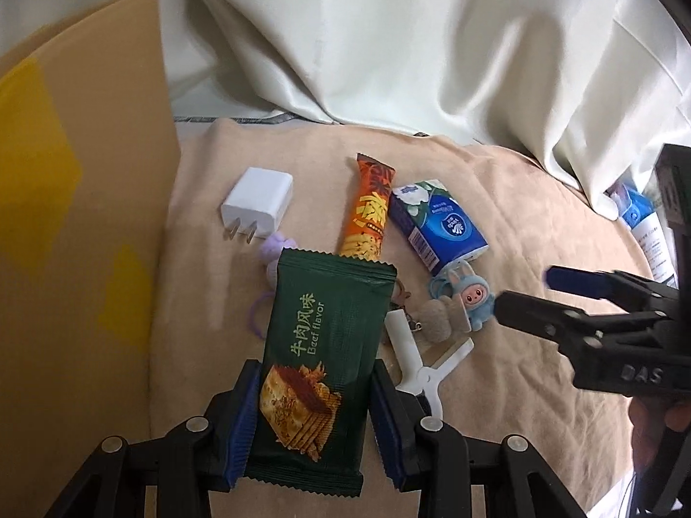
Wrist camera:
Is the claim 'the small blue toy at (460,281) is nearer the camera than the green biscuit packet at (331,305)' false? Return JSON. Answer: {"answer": "yes"}
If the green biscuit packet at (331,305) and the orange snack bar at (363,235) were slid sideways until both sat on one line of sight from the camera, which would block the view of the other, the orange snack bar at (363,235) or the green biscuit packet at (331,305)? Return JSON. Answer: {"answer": "the green biscuit packet"}
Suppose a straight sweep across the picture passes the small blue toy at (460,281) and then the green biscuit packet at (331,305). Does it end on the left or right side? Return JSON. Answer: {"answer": "left"}
